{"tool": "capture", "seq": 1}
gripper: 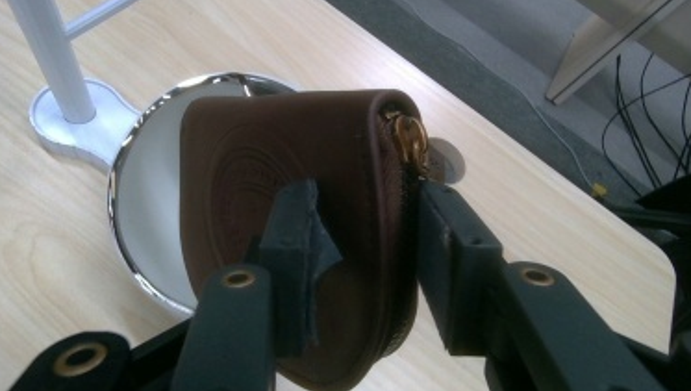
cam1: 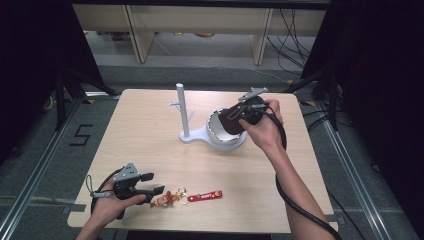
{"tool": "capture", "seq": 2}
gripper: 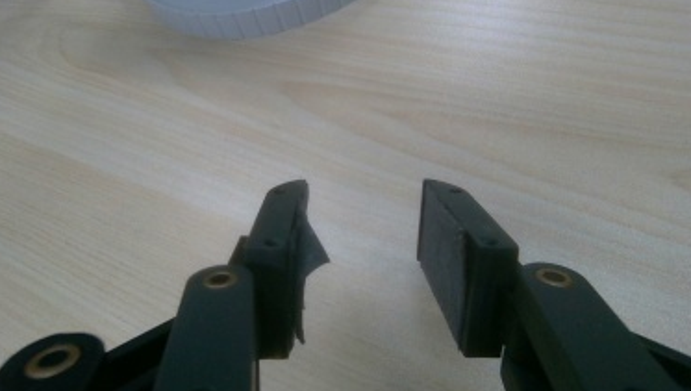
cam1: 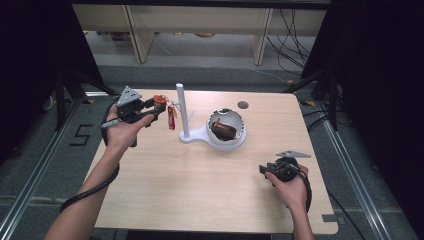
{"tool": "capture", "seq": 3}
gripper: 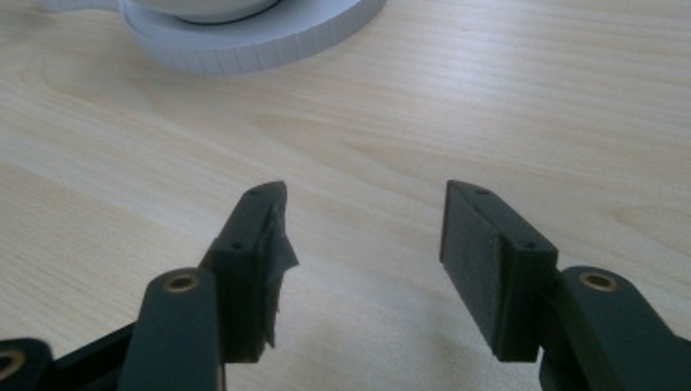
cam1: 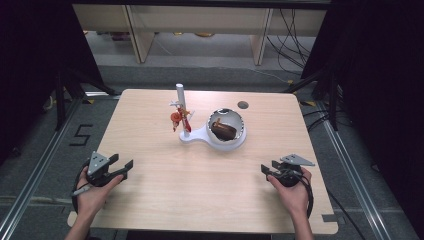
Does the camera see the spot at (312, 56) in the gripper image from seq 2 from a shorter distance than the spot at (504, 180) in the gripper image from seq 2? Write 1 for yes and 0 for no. 0
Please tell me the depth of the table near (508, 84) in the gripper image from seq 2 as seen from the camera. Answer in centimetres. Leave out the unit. 15.8
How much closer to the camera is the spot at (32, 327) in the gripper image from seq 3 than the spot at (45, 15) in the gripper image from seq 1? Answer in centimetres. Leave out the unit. 5.8
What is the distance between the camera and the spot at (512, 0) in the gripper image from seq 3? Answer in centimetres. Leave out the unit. 21.9
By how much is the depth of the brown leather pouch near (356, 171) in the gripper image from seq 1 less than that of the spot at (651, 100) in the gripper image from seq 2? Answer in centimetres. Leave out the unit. 5.5
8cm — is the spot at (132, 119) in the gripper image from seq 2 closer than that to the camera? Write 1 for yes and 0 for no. 0
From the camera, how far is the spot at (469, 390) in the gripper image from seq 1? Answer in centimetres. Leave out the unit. 28.5
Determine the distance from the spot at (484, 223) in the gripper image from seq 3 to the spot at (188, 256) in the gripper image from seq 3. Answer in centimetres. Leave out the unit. 10.7
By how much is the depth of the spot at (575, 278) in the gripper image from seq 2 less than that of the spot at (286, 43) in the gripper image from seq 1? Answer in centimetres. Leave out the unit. 30.2
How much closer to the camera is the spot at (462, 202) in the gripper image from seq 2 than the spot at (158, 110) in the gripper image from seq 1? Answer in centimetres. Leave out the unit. 9.9
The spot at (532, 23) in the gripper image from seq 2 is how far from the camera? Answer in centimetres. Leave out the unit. 16.9
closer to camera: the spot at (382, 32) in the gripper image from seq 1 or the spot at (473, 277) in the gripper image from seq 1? spot at (473, 277) in the gripper image from seq 1
